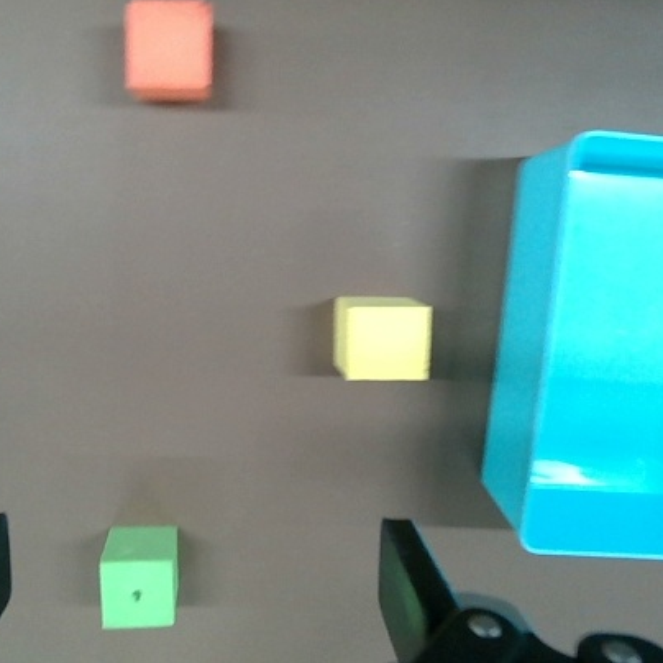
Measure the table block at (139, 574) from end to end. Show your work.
Actual size ≈ 8.1 cm
Edge pixels: (139, 527), (139, 627)
Apparent size = 627 − 527 = 100 px
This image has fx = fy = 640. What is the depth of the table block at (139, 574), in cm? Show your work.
Distance = focal length × actual size / apparent size = 640 × 8.1 / 100 = 51.8 cm
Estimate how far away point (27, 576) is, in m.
0.587
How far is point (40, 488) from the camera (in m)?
0.575
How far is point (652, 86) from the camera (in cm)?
53.9
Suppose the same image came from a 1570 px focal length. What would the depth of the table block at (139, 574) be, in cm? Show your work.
Distance = focal length × actual size / apparent size = 1570 × 8.1 / 100 = 127.2 cm
